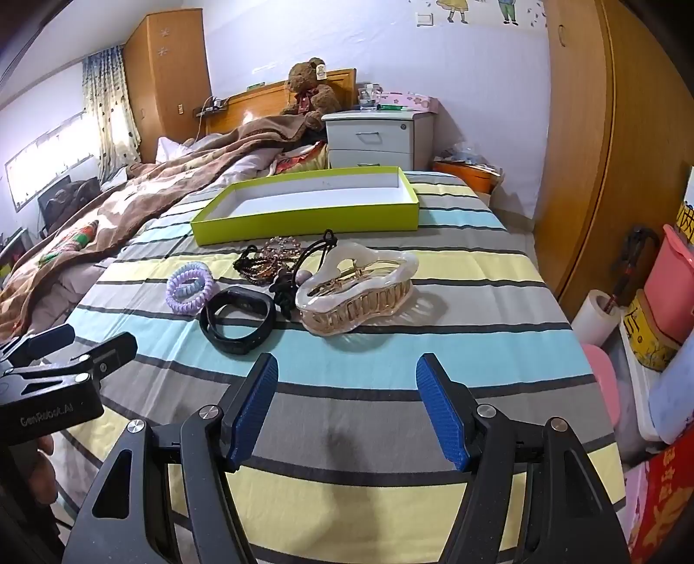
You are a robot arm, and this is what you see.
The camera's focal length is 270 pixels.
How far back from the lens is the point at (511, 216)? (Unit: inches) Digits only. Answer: 49.2
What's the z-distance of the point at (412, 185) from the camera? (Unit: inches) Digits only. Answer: 15.7
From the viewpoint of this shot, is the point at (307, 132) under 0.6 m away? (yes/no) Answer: no
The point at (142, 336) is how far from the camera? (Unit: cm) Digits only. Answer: 19.4
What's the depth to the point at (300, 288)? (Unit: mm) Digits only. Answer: 182
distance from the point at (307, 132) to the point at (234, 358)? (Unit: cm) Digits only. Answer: 123.9
